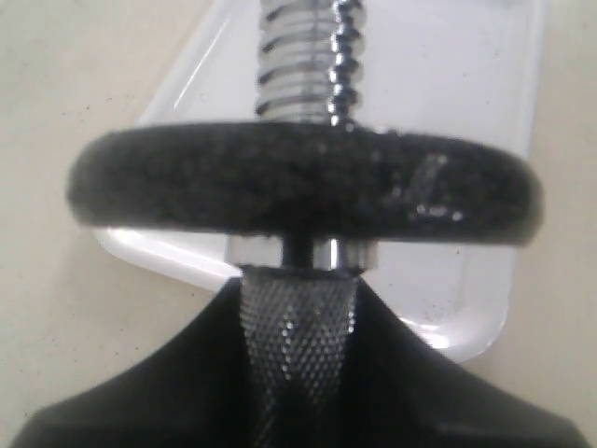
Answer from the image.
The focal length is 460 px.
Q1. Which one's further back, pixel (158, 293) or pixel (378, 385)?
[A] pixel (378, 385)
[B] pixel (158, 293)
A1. [B] pixel (158, 293)

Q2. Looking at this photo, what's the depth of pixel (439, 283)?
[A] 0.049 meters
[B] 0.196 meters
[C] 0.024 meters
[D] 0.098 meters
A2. [B] 0.196 meters

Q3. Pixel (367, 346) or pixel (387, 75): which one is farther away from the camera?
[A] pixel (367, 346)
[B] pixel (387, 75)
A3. [B] pixel (387, 75)

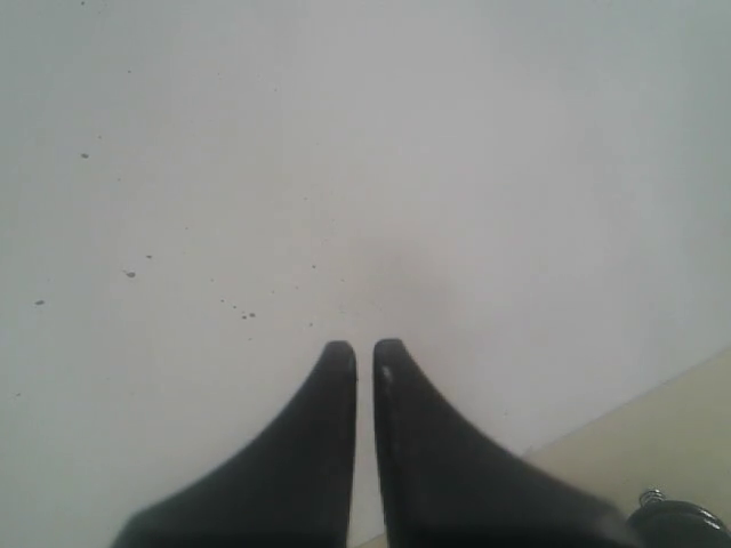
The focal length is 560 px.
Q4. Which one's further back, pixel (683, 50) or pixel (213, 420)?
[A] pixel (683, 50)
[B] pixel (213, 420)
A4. [A] pixel (683, 50)

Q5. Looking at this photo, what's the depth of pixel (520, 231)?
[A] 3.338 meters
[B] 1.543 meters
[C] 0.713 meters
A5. [C] 0.713 meters

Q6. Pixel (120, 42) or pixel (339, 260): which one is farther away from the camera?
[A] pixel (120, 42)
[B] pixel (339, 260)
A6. [B] pixel (339, 260)

